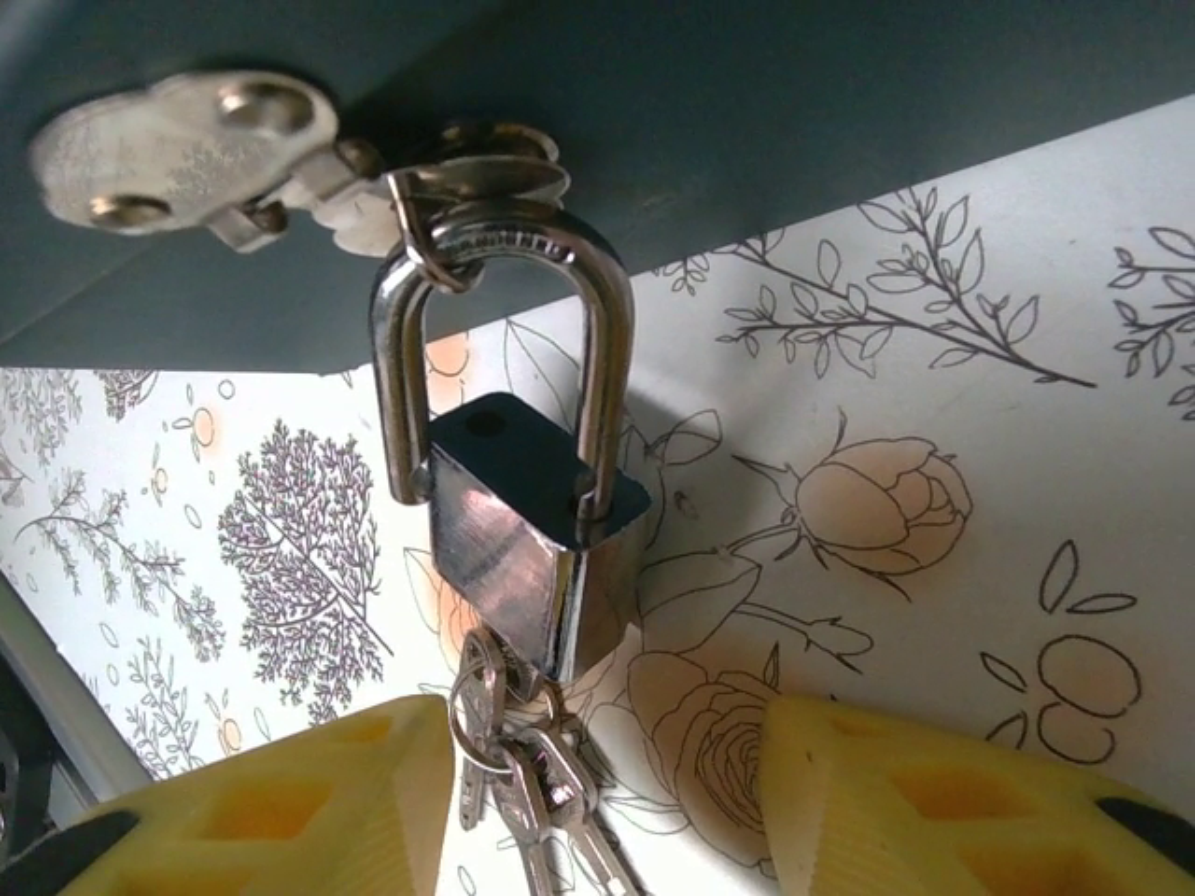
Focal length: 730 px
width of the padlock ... 2.6 cm.
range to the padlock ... 8.3 cm.
